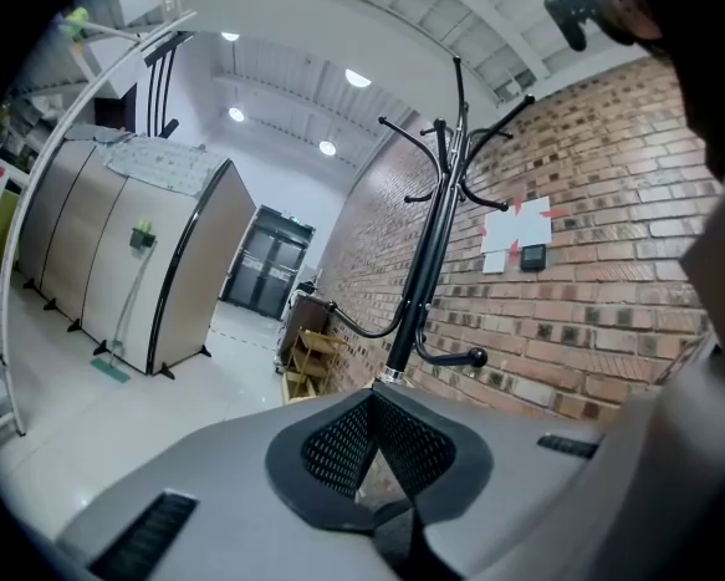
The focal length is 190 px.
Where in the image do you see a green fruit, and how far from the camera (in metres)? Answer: Not in view.
Depth estimate for the coat rack seen at (423,273), please. Answer: 0.29 m.
